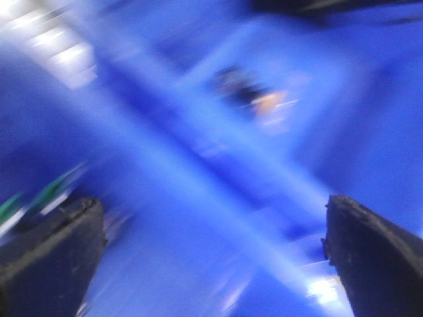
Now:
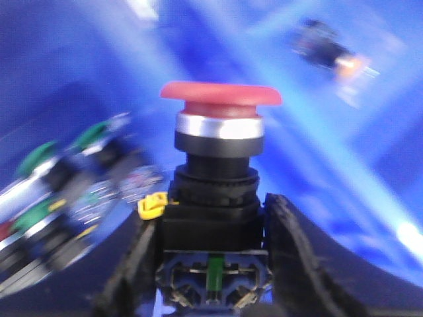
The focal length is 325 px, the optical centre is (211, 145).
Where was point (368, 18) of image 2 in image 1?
[274, 59]
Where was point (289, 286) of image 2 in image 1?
on the gripper
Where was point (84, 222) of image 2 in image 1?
hidden
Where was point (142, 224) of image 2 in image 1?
on the gripper
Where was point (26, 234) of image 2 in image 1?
hidden
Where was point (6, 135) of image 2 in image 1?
out of view
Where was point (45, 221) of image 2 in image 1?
hidden
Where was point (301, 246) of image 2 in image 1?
on the gripper
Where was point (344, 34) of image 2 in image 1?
[257, 74]
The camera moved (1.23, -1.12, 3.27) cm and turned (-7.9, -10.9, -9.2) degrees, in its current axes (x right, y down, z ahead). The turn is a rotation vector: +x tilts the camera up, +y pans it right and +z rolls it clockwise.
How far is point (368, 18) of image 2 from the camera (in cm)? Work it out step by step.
Same point in image 1: (274, 59)
Lens distortion: small
With the camera's turn undone = (274, 59) rotated by (7.9, 10.9, 9.2) degrees = (365, 20)
Parallax in x = 365 - 368 = -3 px, too small to triangulate
Depth ≈ 42.0 cm
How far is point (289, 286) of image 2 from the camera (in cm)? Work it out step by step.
Same point in image 1: it moves with the camera, so can't triangulate
Depth ≈ 8.6 cm
